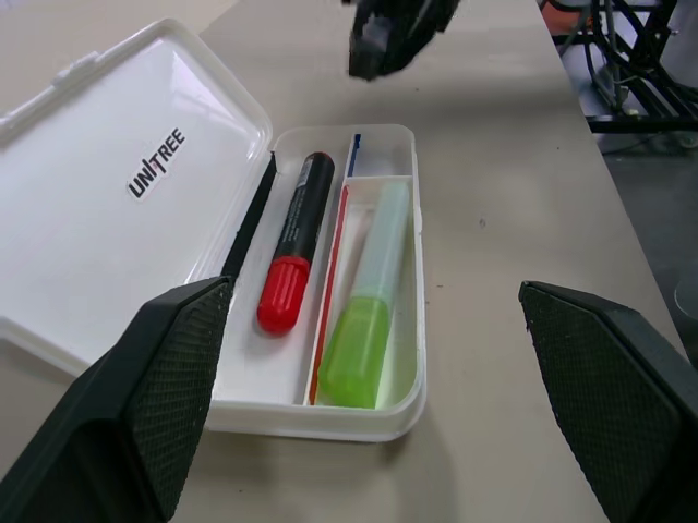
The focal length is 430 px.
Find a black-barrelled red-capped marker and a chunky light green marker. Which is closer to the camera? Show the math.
Black-barrelled red-capped marker: pixel (297, 242), depth ≈ 20.3 cm
Chunky light green marker: pixel (364, 328), depth ≈ 16.0 cm
Comparison: 16.0 < 20.3
Closer: chunky light green marker
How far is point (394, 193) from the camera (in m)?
0.221
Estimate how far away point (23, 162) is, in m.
0.143
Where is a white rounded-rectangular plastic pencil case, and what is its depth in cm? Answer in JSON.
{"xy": [132, 163], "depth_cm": 18.0}
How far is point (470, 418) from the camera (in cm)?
15.1
